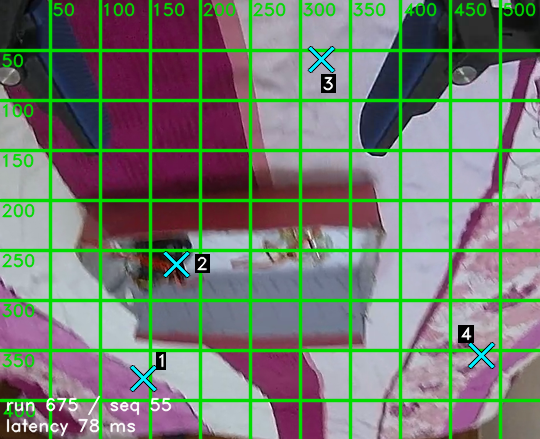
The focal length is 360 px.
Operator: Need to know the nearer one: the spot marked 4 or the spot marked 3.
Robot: I'd say the spot marked 3.
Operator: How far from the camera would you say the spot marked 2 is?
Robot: I'd estimate 34.3 cm.
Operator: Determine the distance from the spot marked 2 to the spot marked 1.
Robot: 73.1 cm or so.
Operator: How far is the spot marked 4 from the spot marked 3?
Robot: That's roughly 74.0 cm.
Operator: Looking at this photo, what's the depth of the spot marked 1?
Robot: It's about 89.7 cm away.
